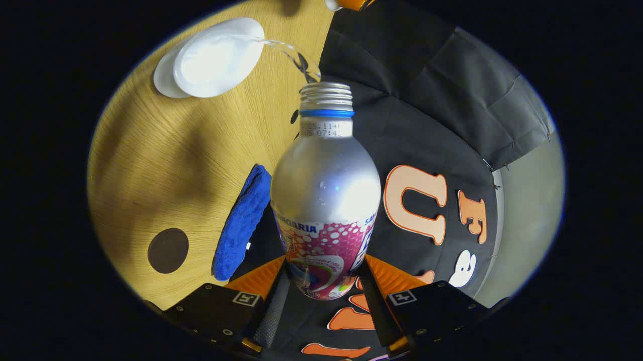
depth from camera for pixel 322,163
6.9 centimeters
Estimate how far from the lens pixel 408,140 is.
63.9 centimeters
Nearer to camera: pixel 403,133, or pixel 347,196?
Pixel 347,196
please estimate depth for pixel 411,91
54.5 centimeters
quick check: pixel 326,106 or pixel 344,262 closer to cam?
Pixel 326,106
